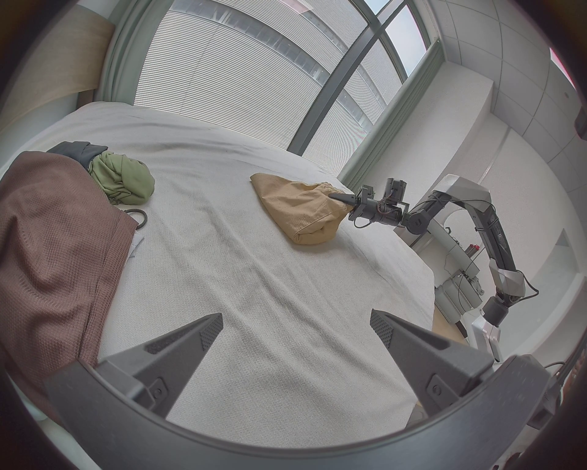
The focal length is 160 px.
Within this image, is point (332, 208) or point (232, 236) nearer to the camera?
point (232, 236)

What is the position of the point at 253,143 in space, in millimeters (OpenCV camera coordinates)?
(-232, -539, 841)

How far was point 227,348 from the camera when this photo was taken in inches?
5.09

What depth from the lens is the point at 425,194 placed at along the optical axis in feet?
4.962

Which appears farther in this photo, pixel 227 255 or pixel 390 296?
pixel 390 296

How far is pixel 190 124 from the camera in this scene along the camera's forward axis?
0.574 meters

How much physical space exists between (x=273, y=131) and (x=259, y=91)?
36.3 cm

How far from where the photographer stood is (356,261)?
1.307 feet

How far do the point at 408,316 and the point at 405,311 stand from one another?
0.052 ft

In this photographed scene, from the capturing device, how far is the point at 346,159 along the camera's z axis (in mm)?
1753

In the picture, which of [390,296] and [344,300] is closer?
[344,300]

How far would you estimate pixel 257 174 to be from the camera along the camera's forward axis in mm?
415

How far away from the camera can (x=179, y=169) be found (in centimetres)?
29.1

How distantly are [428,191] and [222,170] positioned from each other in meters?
2.137

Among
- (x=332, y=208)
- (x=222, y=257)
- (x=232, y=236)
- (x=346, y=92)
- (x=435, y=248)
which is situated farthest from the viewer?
(x=435, y=248)

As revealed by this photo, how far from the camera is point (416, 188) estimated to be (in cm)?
158.2

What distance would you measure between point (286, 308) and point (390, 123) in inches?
87.22

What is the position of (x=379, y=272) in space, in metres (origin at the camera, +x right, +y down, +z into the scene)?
(0.251, 0.108, 0.421)

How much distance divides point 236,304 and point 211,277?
4.5 cm

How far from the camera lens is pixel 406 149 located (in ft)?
5.214

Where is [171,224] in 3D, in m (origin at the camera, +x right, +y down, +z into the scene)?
(-0.179, -0.017, 0.197)

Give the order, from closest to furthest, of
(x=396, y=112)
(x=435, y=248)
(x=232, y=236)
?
(x=232, y=236)
(x=396, y=112)
(x=435, y=248)

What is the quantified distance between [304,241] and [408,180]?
204.0cm
